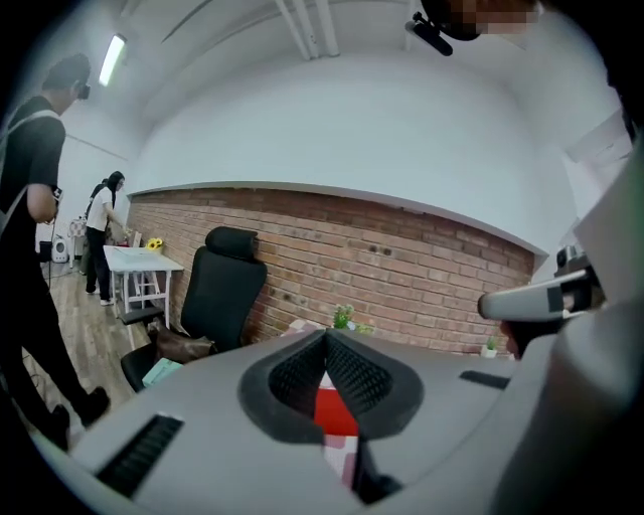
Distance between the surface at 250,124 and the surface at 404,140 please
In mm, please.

approximately 974 mm

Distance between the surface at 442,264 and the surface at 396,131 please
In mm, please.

approximately 703 mm

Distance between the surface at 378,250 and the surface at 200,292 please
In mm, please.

approximately 997 mm

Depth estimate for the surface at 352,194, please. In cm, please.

approximately 67.2 cm

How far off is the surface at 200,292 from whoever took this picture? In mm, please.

approximately 718 mm

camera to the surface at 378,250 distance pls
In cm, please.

approximately 72.0 cm

